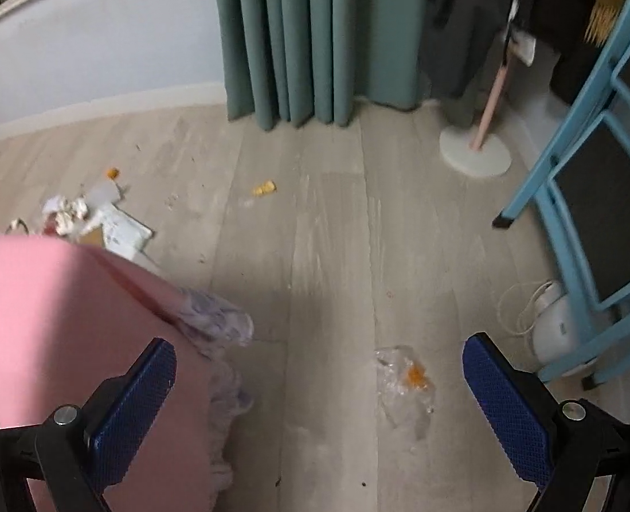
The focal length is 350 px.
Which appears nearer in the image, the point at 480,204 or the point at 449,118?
the point at 480,204

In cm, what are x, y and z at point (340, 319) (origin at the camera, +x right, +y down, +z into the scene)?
(4.8, 12.3, 68.0)

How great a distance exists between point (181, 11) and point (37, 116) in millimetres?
807

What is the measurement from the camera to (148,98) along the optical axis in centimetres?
103.8

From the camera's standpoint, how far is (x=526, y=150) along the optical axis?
3.003ft

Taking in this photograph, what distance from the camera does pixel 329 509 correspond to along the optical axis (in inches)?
19.13

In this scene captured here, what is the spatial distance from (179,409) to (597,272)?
2.057 ft

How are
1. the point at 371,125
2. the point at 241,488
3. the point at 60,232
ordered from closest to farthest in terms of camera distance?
the point at 241,488 < the point at 60,232 < the point at 371,125

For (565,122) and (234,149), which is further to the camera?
(234,149)

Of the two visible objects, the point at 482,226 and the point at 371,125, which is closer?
the point at 482,226

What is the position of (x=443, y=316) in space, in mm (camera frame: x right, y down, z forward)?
(257, 122, 677)

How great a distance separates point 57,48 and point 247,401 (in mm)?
1228

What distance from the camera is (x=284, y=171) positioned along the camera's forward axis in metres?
0.897

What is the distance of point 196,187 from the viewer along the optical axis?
874 millimetres

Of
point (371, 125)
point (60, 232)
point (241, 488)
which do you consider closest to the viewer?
point (241, 488)

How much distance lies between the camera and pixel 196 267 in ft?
2.447

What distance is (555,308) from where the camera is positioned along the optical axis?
58.4cm

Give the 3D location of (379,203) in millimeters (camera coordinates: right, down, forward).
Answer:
(154, -125, 838)

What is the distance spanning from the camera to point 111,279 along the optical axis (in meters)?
0.219

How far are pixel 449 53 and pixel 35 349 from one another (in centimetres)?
82.8

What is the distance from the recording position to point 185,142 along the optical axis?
0.975 metres

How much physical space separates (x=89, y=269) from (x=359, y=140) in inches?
34.74

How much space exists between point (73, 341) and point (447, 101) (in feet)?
3.753
